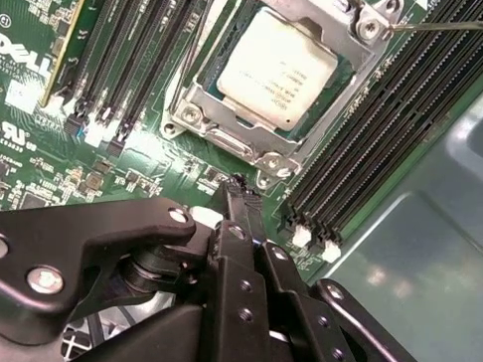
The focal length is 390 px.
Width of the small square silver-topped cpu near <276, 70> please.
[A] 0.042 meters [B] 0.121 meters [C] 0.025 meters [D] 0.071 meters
A
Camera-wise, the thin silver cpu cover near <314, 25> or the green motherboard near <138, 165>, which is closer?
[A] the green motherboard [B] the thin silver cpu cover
B
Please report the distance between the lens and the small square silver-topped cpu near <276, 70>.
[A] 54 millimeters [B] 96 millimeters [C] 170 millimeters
C
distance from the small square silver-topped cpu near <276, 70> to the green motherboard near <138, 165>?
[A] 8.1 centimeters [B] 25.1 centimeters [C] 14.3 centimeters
A
